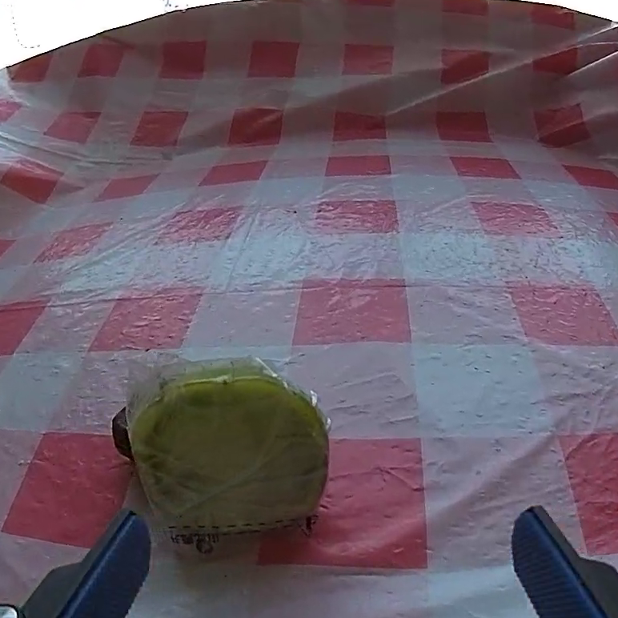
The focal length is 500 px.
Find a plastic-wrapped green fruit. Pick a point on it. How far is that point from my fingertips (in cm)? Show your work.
Where the fingertips would meet: at (336, 519), depth ≈ 12.9 cm
Plastic-wrapped green fruit: at (230, 447), depth ≈ 14.3 cm
Forward = object depth - fingertip depth = 14.3 - 12.9 = 1.4 cm
Right of the fingertips ≈ -3.1 cm
Down from the fingertips ≈ -1.8 cm
Straight-line distance = √(forward² + right² + down²) = √(1.4² + (-3.1)² + (-1.8)²) = 3.8 cm
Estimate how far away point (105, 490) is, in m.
0.182
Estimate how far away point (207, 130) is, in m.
0.486
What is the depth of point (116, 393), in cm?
22.1
